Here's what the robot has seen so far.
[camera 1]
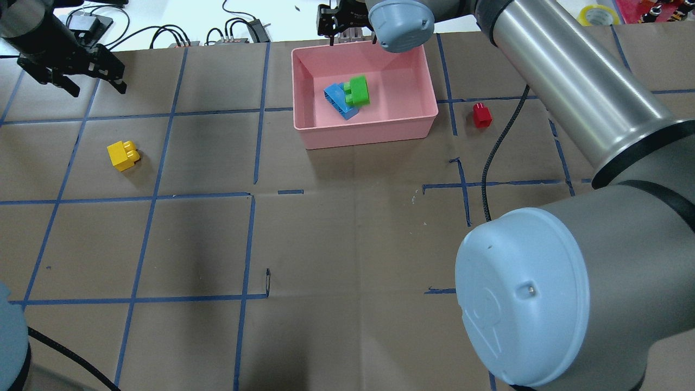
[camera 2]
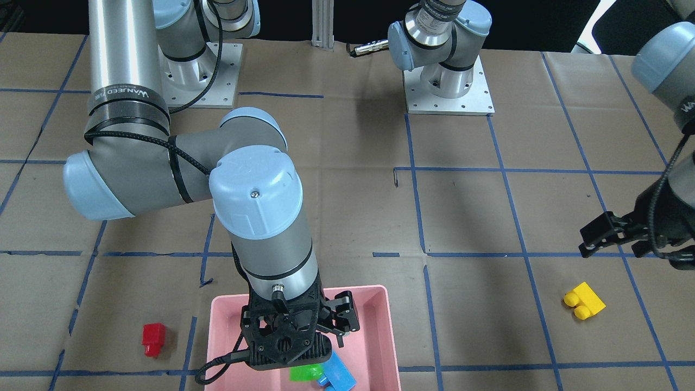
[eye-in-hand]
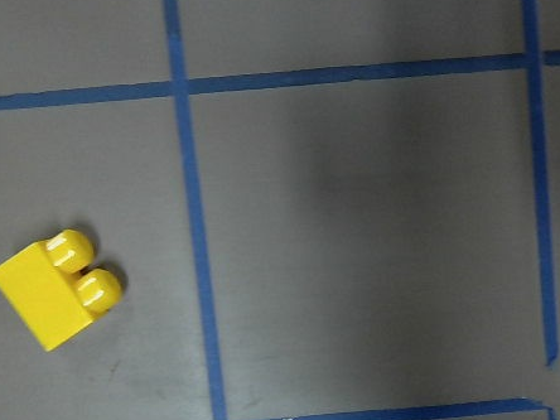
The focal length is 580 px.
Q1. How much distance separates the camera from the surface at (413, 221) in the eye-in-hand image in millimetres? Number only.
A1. 404

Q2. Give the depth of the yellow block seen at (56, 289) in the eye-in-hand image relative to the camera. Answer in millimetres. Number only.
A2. 383

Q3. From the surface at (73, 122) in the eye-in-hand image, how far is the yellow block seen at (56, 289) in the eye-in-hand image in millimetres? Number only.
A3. 113

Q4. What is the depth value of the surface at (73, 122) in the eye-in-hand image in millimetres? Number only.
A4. 410

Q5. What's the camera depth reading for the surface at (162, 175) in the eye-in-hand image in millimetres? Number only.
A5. 409

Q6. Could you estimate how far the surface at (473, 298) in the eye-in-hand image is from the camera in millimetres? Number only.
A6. 405

